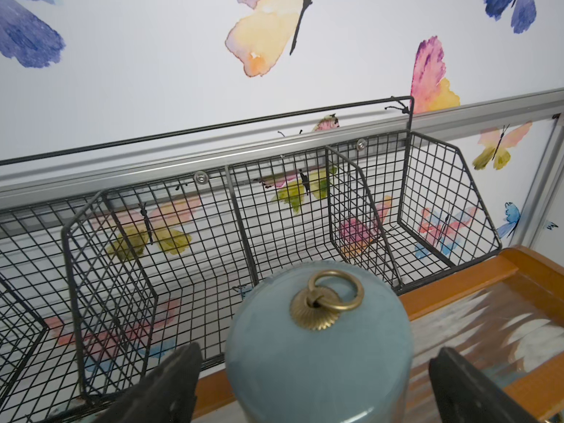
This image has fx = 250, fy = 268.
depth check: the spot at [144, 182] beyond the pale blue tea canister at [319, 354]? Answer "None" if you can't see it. yes
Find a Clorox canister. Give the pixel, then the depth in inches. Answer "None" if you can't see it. None
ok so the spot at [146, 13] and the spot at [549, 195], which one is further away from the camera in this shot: spot at [549, 195]
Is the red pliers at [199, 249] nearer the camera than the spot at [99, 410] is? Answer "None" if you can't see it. None
